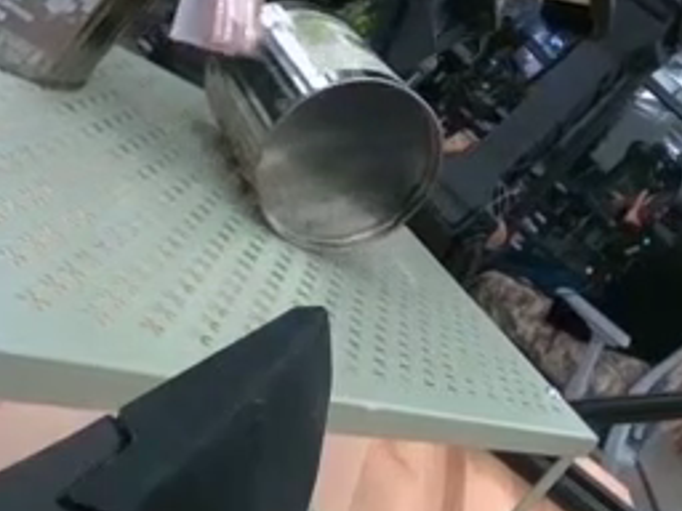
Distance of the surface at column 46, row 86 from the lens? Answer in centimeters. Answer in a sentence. The surface at column 46, row 86 lies at roughly 33.8 cm from the camera.
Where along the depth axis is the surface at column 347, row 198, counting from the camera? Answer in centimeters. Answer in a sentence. In this image, the depth of the surface at column 347, row 198 is roughly 39.5 cm.
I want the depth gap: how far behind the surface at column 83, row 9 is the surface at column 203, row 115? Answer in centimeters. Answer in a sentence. The additional distance from the camera to the surface at column 203, row 115, beyond the surface at column 83, row 9, is 13.2 cm.
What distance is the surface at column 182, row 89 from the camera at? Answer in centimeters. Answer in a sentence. Relative to the camera, the surface at column 182, row 89 sits at a depth of 47.4 cm.
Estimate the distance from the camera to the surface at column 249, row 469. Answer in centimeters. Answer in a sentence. From where the picture was taken, the surface at column 249, row 469 is about 8.3 cm away.
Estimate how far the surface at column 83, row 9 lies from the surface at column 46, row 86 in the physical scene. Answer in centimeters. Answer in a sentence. The real-world distance between the surface at column 46, row 86 and the surface at column 83, row 9 is approximately 3.4 cm.
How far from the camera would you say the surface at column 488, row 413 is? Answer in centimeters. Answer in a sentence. Looking through the camera, the surface at column 488, row 413 is about 36.1 cm away.
